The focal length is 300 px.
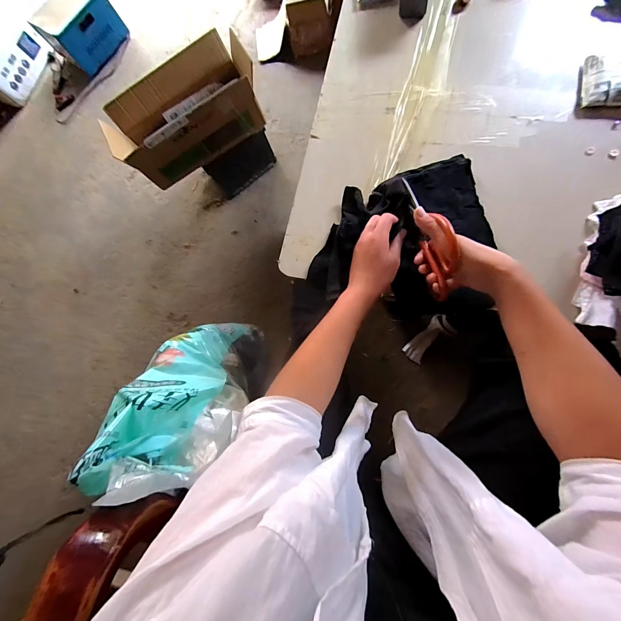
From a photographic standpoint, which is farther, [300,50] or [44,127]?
[44,127]

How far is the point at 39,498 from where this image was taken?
1.193 meters

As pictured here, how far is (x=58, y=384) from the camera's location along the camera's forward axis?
44.98 inches

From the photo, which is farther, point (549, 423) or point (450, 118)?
point (450, 118)

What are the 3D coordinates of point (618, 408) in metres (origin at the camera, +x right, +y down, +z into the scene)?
(0.277, 0.088, 0.270)

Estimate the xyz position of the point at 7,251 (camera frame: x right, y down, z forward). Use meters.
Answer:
(-1.297, -0.253, 1.287)

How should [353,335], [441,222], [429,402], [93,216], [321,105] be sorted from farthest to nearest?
1. [93,216]
2. [429,402]
3. [321,105]
4. [353,335]
5. [441,222]

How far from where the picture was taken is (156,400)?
58.3 centimetres

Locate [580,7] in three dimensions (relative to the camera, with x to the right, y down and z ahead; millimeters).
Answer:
(463, -520, 516)

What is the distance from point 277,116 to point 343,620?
129.0 centimetres

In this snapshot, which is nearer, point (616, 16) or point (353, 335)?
point (353, 335)

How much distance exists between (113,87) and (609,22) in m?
1.528

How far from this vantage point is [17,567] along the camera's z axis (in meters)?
0.534

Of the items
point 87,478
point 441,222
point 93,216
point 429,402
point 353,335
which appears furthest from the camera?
point 93,216

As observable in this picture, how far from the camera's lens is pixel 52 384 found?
113.0cm

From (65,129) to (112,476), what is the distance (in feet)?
4.812

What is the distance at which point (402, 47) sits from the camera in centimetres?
56.6

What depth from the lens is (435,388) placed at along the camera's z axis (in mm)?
844

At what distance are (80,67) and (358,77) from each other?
1.369 m

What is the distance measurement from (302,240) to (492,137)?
36.0 cm

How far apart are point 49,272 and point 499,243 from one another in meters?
1.592

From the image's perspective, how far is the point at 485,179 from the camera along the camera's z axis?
0.492 meters

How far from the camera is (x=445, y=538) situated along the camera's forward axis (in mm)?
352
